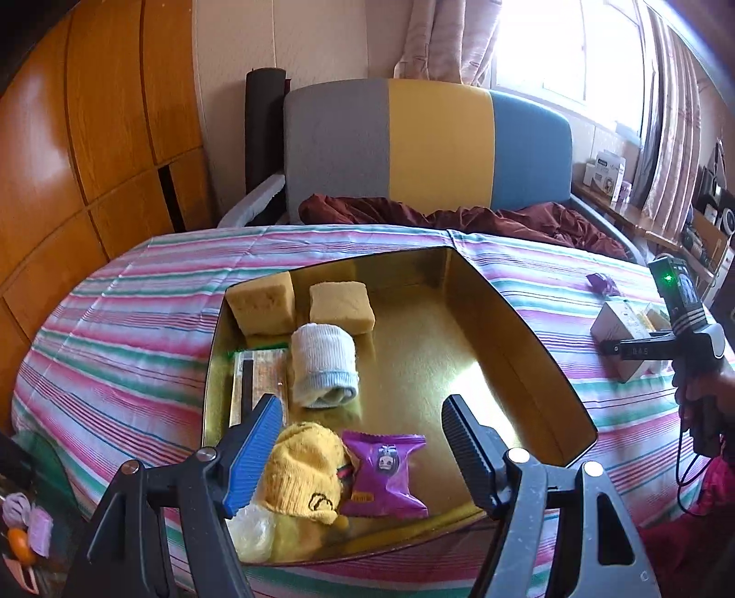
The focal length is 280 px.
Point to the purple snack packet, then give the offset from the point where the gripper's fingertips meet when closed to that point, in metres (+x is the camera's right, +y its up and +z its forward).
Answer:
(386, 468), offset (0.016, -0.055, 0.023)

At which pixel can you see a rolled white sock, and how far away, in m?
[326,364], 0.217 m

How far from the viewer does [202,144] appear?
0.99 meters

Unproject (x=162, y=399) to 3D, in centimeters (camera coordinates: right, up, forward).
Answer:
(-21.2, -8.4, 23.9)

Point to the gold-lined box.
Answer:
(506, 322)

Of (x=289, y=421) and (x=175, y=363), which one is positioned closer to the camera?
(x=289, y=421)

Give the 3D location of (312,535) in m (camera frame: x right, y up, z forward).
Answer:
(-0.034, -0.152, 0.156)

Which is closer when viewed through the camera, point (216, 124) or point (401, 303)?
point (401, 303)

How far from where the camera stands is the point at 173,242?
1.698ft

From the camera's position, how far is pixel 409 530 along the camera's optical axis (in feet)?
0.51

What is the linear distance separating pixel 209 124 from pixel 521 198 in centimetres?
141.0

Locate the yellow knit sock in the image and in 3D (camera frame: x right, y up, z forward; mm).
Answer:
(303, 473), at (-32, -85, 138)

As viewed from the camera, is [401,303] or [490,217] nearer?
[401,303]

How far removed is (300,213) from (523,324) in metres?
0.49

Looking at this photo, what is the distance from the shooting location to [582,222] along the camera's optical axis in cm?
62.1

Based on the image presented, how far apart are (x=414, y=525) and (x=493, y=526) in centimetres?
5.9

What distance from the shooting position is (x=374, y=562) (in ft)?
0.46

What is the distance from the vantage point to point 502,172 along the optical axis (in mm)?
815

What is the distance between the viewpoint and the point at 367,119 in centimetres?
78.0

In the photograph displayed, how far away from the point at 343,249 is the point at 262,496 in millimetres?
361

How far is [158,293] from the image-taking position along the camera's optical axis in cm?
38.2
